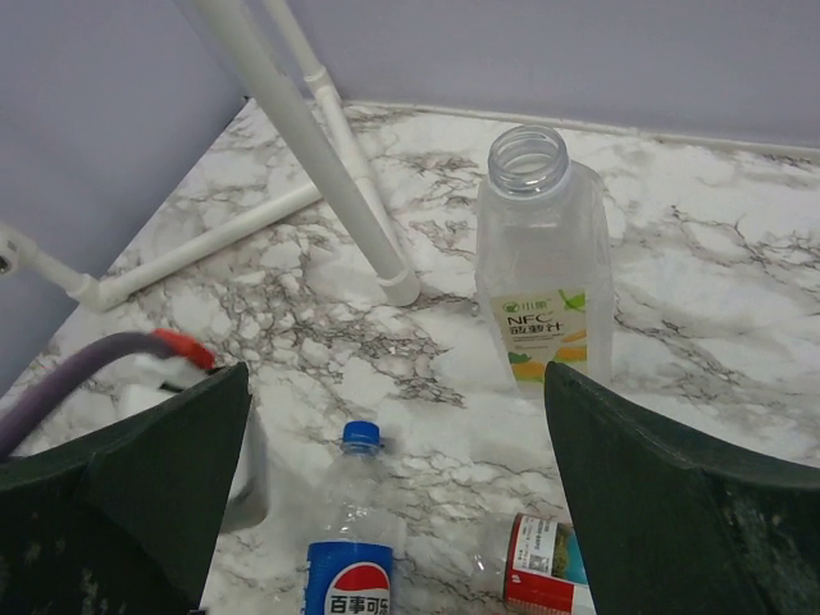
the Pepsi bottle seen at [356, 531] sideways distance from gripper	left: 1.6 in
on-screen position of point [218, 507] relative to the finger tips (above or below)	below
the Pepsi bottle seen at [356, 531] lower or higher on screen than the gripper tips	lower
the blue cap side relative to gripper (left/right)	left
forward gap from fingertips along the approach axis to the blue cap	4.2 in
